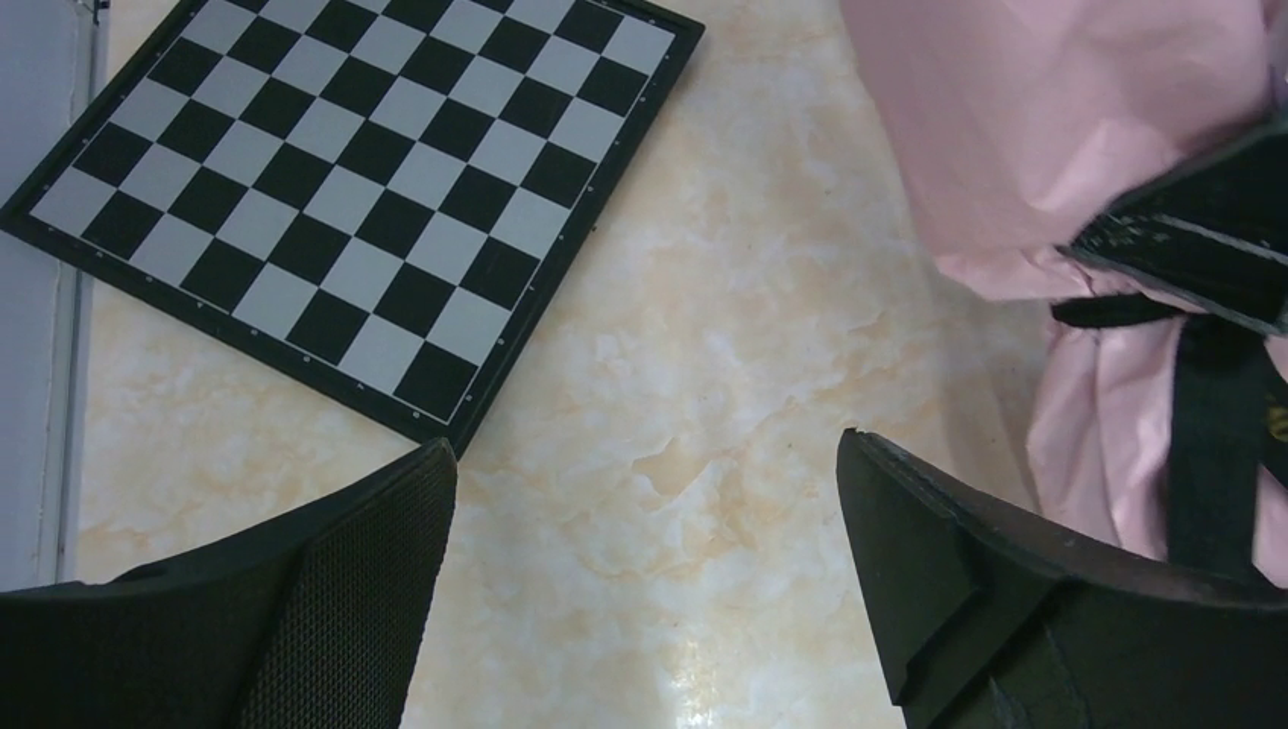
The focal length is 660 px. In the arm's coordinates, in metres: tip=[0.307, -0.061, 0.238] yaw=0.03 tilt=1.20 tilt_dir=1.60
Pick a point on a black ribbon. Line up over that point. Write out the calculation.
Black ribbon: pixel (1228, 372)
Spot straight below the gripper: (652, 532)
Offset right in the picture ≈ 0.202 m
Offset up in the picture ≈ 0.042 m
Picture right, in the arm's axes = (cos(yaw), sin(yaw)) = (cos(0.03), sin(0.03)) = (1.000, 0.030)
Picture up, in the arm's axes = (-sin(yaw), cos(yaw)) = (-0.030, 1.000)
Move = offset right × picture right + offset up × picture up = 0.202 × (1.000, 0.030) + 0.042 × (-0.030, 1.000) = (0.201, 0.048) m
New position = tip + move = (0.307, -0.061) + (0.201, 0.048) = (0.508, -0.013) m
Length of the move = √(0.201² + 0.048²) = 0.207 m
Lined up already (within 0.02 m)? 0.207 ≥ 0.02, so no
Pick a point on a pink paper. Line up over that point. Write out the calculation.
Pink paper: pixel (1048, 99)
Spot straight below the gripper: (652, 532)
Offset right in the picture ≈ 0.127 m
Offset up in the picture ≈ 0.119 m
Picture right, in the arm's axes = (cos(yaw), sin(yaw)) = (cos(0.03), sin(0.03)) = (1.000, 0.030)
Picture up, in the arm's axes = (-sin(yaw), cos(yaw)) = (-0.030, 1.000)
Move = offset right × picture right + offset up × picture up = 0.127 × (1.000, 0.030) + 0.119 × (-0.030, 1.000) = (0.123, 0.123) m
New position = tip + move = (0.307, -0.061) + (0.123, 0.123) = (0.430, 0.062) m
Length of the move = √(0.123² + 0.123²) = 0.174 m
Lined up already (within 0.02 m)? 0.174 ≥ 0.02, so no
